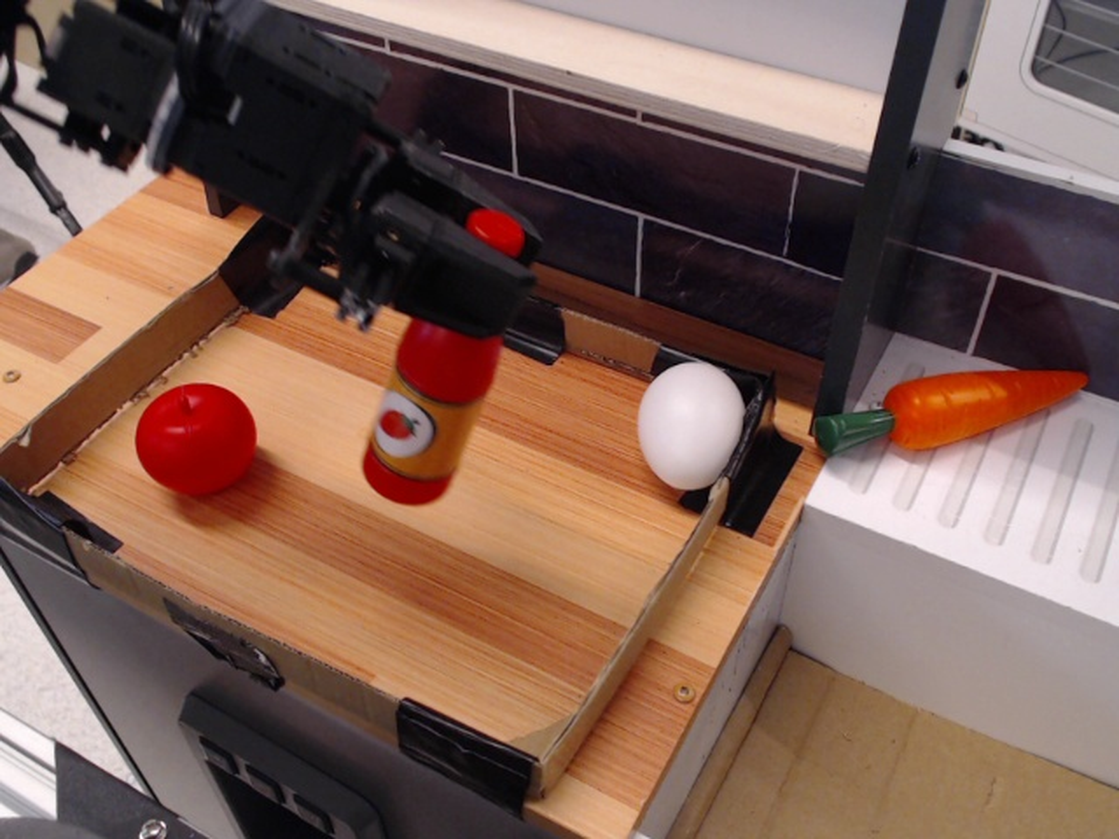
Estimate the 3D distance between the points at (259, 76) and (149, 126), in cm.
3.6
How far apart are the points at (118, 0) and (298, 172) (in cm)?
7.3
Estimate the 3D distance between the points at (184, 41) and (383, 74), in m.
0.061
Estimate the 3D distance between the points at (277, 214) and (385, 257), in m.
0.037
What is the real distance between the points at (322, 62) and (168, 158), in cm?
5.1
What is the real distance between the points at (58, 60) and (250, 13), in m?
0.052
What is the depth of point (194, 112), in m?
0.285
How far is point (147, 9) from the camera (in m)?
0.292
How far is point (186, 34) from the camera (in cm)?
30.6
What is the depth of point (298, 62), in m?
0.278
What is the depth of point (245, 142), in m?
0.289
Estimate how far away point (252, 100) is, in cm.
28.2
